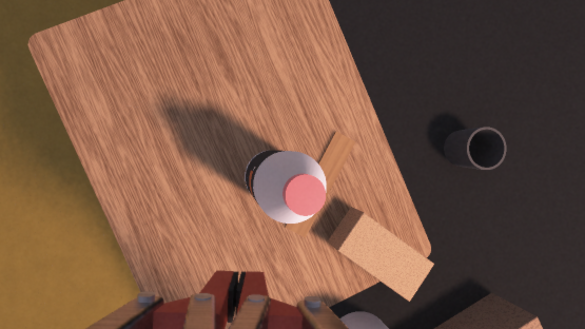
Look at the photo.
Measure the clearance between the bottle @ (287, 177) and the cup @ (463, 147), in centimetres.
19.1
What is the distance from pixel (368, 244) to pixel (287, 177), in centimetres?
19.3
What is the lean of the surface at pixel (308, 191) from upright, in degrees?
90
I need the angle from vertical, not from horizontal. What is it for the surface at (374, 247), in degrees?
90
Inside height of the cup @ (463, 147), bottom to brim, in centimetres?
5.1
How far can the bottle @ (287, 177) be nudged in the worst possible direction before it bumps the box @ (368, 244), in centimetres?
7.1
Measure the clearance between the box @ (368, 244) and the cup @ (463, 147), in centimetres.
11.9
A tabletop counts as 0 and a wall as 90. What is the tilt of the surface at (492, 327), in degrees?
90
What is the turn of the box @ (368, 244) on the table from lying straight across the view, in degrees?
36
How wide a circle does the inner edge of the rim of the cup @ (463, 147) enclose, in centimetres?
4.4
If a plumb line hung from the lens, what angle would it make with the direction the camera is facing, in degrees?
10
